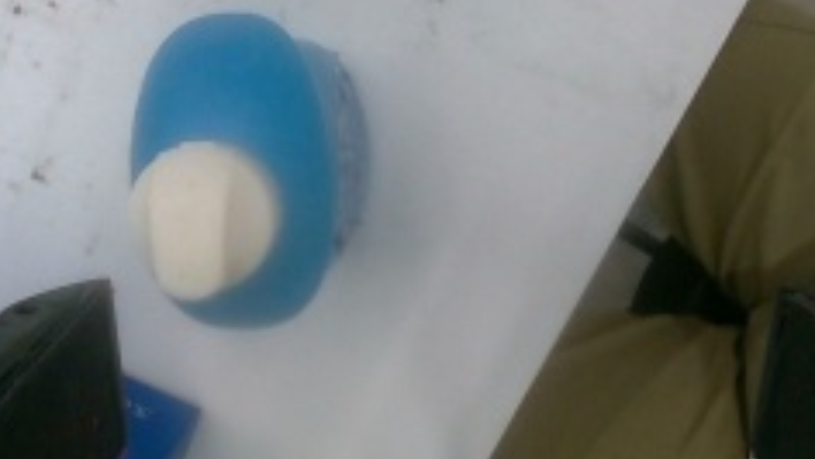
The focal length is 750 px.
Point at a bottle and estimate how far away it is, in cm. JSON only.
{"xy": [246, 153], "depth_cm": 16.8}
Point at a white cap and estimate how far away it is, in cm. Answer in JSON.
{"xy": [202, 205], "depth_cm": 15.6}
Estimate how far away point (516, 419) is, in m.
0.490
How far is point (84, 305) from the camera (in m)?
0.091
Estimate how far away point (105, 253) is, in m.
0.361
